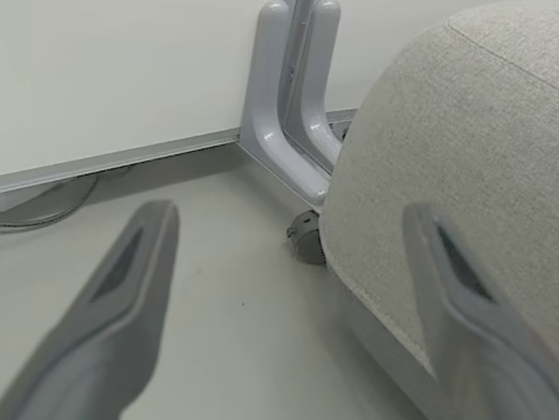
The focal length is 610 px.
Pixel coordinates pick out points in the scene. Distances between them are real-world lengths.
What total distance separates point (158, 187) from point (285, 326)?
0.813 ft

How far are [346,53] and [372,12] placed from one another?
6.0 cm

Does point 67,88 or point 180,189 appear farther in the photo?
point 180,189

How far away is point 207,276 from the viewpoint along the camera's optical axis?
0.642 m

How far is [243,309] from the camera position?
61.5 centimetres

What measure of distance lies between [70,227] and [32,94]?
16.4 centimetres

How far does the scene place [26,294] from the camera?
582mm

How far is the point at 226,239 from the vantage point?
69.1 centimetres

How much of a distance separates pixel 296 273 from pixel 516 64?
366mm

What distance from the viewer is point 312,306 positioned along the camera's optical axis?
633 millimetres

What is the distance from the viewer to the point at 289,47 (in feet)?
2.340

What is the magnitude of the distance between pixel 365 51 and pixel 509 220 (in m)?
0.481

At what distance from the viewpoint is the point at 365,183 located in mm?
457

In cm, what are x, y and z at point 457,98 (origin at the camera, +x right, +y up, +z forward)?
(11.6, 7.2, 38.2)

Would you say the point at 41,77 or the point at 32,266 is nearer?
the point at 41,77

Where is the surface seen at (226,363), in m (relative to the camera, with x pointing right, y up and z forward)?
(-0.047, -0.139, 0.558)

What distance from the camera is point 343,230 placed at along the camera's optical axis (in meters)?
0.487

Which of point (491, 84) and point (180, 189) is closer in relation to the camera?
point (491, 84)

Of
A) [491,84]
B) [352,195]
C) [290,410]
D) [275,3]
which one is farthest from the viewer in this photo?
[275,3]

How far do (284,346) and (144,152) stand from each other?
0.262 m

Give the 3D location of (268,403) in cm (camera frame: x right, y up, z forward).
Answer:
(-0.9, -16.7, 53.4)

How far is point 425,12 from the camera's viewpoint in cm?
79.8

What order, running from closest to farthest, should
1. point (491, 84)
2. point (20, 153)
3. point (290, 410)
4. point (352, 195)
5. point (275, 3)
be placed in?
point (491, 84)
point (352, 195)
point (290, 410)
point (20, 153)
point (275, 3)
